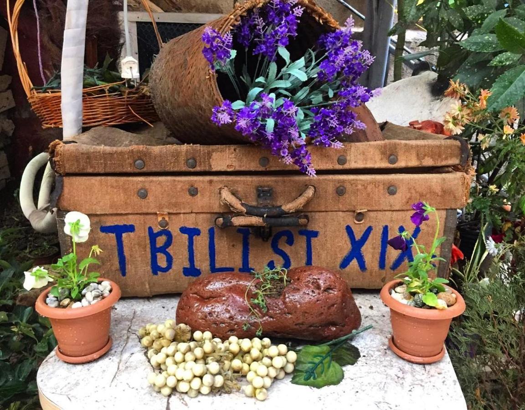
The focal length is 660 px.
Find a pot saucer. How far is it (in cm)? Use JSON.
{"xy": [86, 356], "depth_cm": 89.3}
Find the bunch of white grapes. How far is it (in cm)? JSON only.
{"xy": [213, 361], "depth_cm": 84.3}
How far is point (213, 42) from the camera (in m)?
0.90
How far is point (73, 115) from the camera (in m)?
1.08
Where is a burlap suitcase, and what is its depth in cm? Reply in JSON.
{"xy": [255, 207], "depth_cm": 98.7}
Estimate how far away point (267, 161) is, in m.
1.00
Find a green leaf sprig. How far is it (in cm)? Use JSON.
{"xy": [326, 361], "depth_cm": 88.3}
